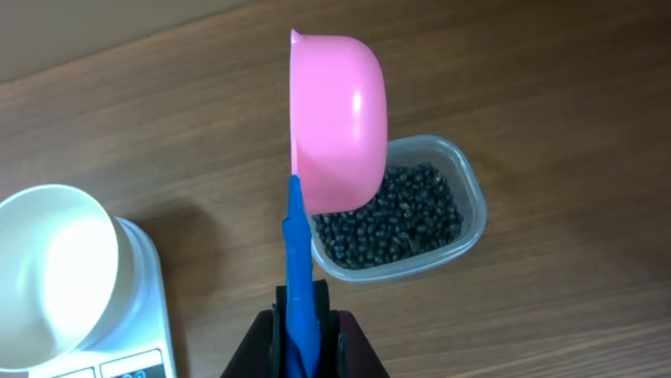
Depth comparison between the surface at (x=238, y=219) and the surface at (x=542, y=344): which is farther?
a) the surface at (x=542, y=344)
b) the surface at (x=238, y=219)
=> b
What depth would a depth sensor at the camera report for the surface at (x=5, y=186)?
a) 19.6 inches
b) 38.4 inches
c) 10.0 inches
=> a
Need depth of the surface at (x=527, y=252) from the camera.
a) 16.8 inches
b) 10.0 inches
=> a
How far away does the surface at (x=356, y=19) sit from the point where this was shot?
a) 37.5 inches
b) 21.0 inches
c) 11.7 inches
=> b
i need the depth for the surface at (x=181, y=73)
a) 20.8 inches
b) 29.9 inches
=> a
